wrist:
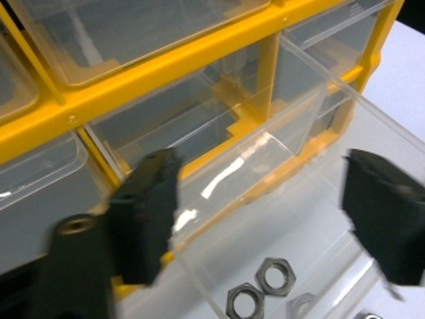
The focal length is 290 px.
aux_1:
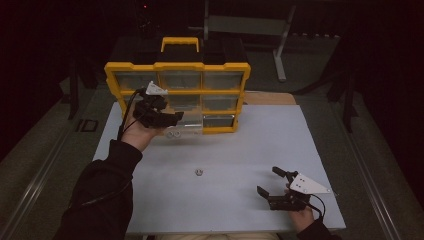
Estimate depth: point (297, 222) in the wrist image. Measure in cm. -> The camera is 30.3 centimeters from point (297, 222) in the wrist image.
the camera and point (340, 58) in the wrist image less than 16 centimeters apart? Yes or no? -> No.
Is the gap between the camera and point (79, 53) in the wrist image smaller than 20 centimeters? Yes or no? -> Yes.
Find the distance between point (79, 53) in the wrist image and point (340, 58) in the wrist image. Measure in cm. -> Estimated: 20.7 centimeters.
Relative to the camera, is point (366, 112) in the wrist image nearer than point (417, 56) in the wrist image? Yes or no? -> Yes.
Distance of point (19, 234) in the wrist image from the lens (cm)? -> 15.9 centimeters from the camera.
